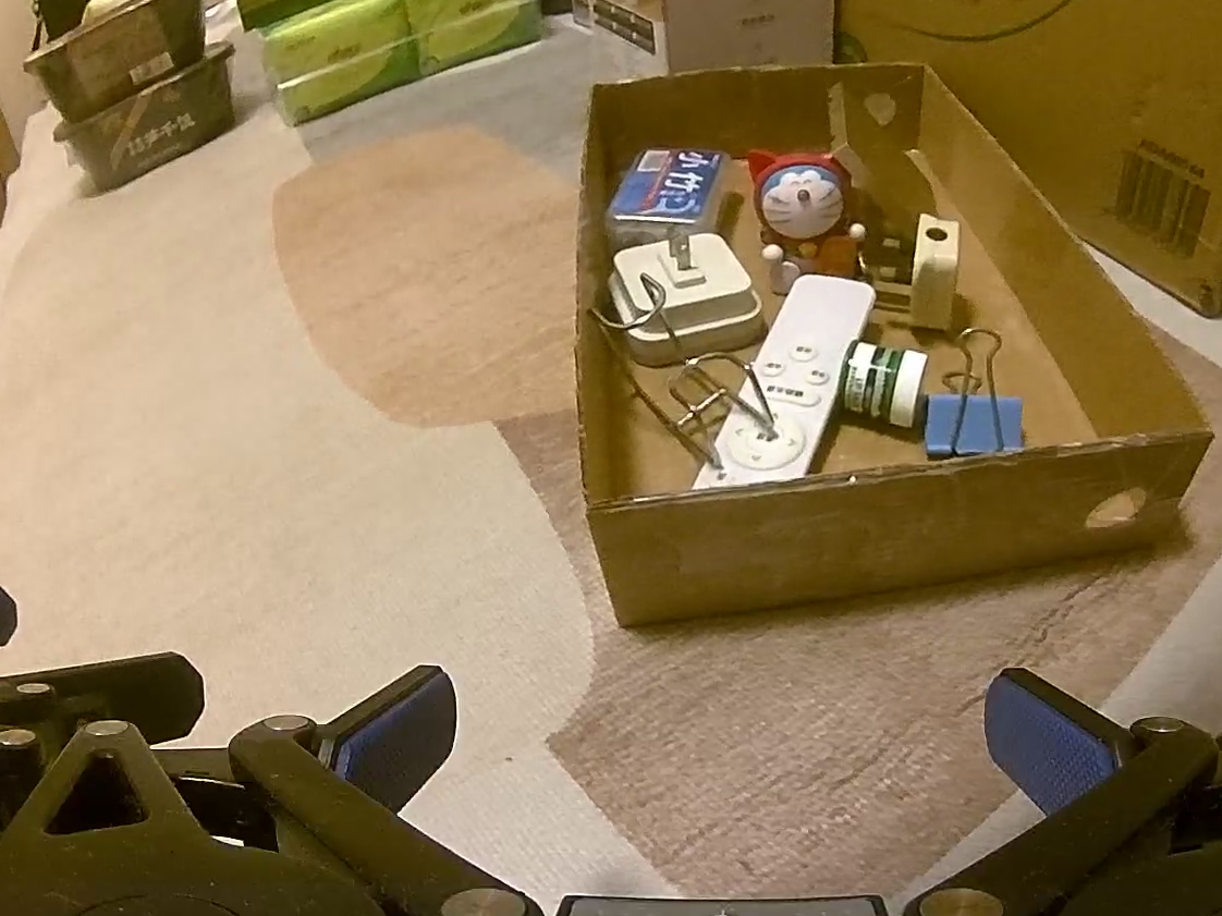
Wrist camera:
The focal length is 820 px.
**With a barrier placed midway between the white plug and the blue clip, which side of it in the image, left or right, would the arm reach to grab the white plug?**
left

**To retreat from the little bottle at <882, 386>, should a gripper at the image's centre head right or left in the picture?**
left

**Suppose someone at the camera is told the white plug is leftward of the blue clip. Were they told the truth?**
yes

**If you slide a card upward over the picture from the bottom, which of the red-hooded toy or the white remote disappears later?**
the red-hooded toy

